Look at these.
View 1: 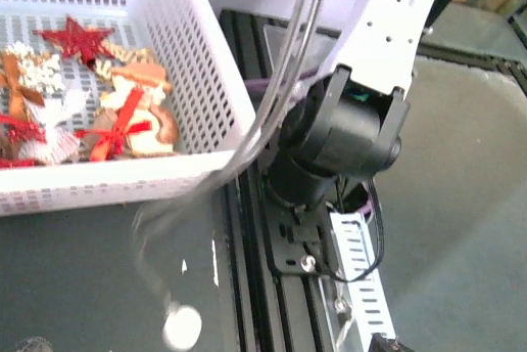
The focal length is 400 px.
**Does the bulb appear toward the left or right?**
left

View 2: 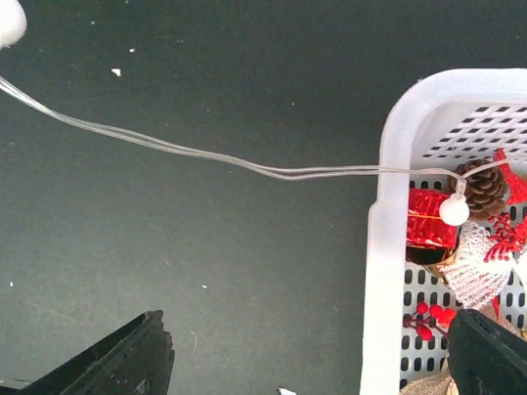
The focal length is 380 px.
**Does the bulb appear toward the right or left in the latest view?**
right

